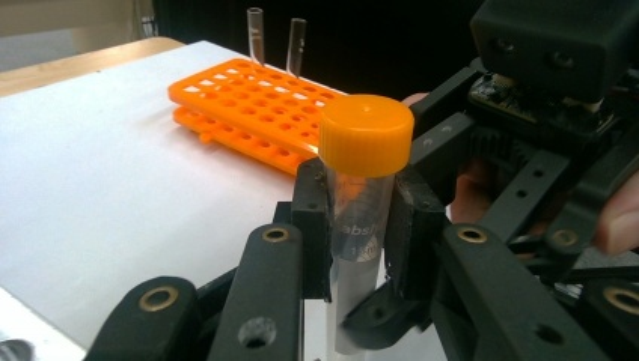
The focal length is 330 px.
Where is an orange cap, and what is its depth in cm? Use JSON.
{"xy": [366, 136], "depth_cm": 7.6}
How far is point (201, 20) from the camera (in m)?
1.284
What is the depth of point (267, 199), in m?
0.295
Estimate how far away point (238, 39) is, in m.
1.289
